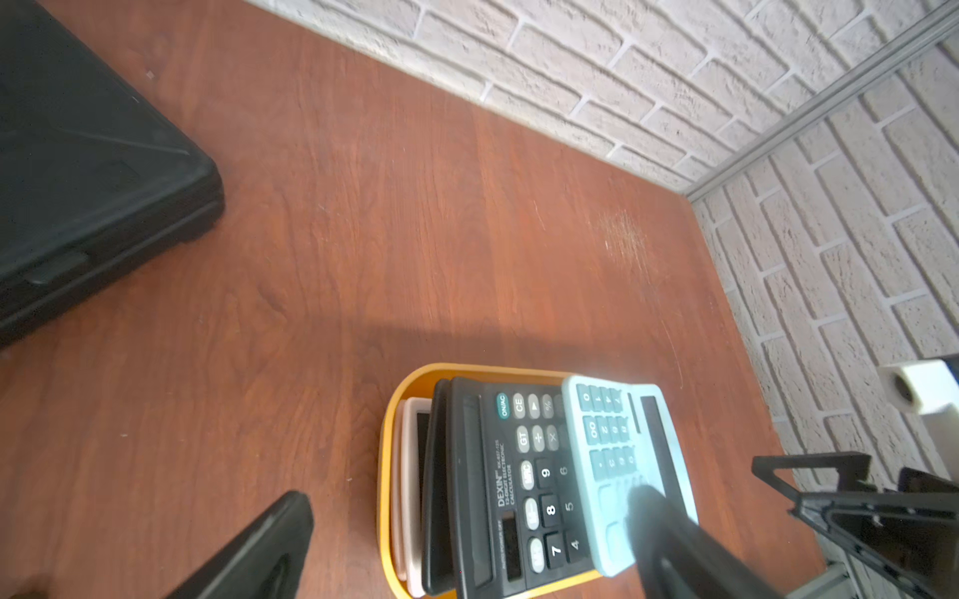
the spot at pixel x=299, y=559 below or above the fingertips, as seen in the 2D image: below
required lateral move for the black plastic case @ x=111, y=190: left
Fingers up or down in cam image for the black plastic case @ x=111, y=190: up
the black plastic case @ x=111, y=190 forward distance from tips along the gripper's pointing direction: 0.172 m
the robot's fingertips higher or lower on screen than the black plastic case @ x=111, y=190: lower
